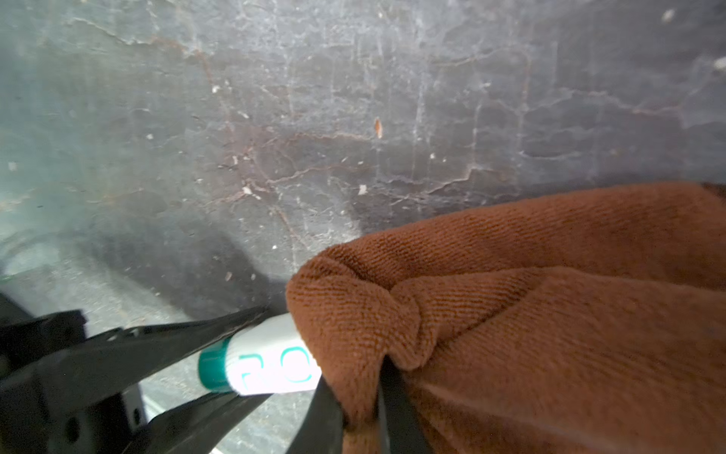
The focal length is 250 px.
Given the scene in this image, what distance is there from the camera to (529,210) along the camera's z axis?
0.090 meters

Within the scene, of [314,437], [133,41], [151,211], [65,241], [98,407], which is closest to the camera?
[314,437]

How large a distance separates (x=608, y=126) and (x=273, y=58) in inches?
5.10

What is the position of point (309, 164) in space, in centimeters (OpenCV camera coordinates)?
(-2.3, -2.5, 12.0)

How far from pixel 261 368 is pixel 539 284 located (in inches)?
4.60

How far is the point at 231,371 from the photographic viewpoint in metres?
0.120

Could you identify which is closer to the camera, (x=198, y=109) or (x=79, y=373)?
(x=79, y=373)

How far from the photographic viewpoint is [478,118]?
0.093 metres

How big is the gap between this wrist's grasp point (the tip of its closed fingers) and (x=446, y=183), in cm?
7.4

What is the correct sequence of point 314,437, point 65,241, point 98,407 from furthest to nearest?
1. point 65,241
2. point 98,407
3. point 314,437

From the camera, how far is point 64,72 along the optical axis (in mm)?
163

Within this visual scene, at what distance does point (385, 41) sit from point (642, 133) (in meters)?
0.090

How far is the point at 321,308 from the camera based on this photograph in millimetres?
78

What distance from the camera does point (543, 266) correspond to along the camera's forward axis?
0.303 feet

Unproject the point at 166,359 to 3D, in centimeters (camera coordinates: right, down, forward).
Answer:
(-8.4, 5.6, 11.1)

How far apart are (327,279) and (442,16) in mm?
94

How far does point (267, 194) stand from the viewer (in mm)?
132

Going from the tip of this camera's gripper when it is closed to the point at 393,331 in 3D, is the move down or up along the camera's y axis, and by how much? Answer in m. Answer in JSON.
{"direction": "up", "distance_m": 0.020}

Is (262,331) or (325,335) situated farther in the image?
(262,331)

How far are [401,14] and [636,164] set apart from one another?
9.2 cm

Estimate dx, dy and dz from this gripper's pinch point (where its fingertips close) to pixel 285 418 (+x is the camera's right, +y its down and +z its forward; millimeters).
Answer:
(-49, 71, 73)

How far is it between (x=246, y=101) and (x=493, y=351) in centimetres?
14.3

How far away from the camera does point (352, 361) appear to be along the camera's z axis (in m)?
0.070

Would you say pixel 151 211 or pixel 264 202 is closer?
pixel 264 202

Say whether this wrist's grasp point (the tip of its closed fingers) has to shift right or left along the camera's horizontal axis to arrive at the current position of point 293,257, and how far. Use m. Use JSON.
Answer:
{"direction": "left", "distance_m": 0.035}

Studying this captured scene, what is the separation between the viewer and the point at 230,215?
0.144 meters

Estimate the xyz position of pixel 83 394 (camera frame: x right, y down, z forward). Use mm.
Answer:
(-104, 61, 96)
